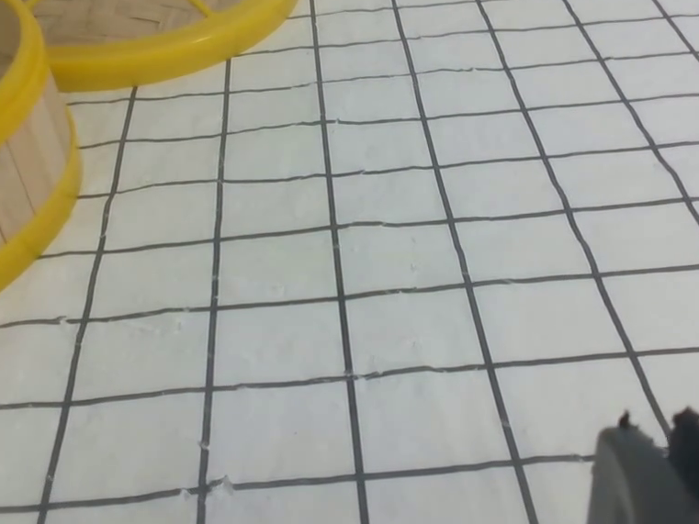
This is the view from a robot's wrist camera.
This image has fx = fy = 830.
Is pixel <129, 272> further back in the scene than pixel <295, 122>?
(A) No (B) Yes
(A) No
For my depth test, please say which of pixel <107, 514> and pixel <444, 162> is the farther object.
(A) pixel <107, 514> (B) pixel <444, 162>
(B) pixel <444, 162>
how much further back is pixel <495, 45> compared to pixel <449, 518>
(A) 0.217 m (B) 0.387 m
(A) 0.217 m
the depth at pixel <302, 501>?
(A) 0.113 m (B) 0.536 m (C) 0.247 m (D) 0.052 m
(C) 0.247 m
